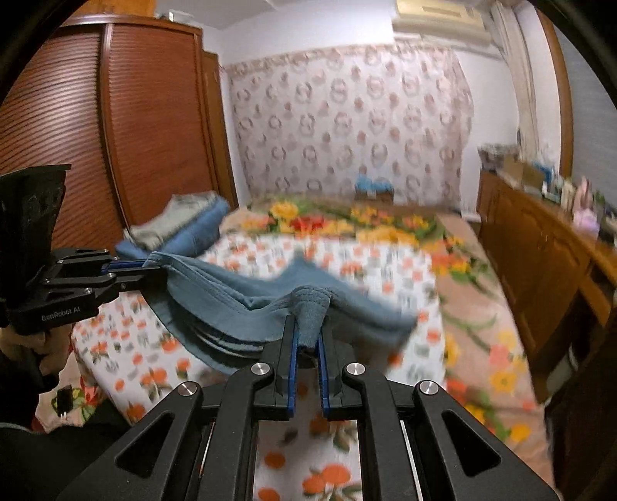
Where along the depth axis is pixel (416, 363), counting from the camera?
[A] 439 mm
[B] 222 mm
[B]
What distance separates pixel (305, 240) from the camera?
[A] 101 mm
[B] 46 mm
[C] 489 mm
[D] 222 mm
[C]
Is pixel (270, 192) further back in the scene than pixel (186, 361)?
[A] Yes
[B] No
[A]
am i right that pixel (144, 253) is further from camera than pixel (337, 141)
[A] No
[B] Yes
[A]
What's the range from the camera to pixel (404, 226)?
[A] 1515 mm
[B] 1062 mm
[B]
